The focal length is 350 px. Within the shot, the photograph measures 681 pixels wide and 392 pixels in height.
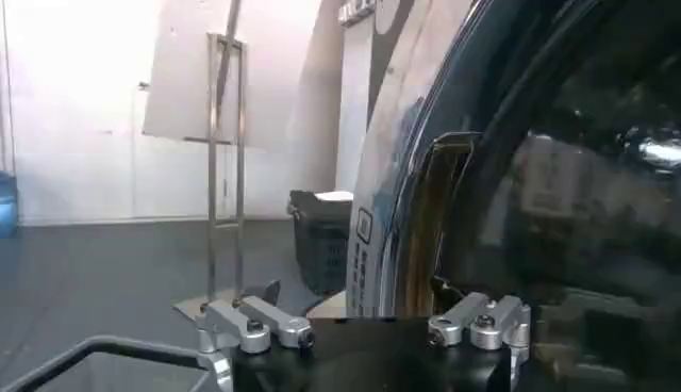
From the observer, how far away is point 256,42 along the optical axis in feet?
4.664

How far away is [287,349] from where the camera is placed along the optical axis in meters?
0.131

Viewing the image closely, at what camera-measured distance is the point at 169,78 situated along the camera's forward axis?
4.042 feet

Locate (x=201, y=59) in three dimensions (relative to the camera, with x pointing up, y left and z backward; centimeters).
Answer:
(52.4, 52.2, -127.7)

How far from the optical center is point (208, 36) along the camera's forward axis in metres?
1.270

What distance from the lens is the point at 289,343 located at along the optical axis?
0.131m

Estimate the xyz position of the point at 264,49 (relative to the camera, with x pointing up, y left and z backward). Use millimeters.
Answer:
(635, 333, -1455)

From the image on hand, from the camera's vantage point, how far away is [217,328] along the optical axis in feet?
0.470

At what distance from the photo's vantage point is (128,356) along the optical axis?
0.697 metres

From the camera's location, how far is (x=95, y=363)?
70.0cm

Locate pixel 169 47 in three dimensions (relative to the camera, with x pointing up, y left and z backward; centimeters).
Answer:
(53.5, 60.2, -120.2)

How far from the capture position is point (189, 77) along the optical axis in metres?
1.273
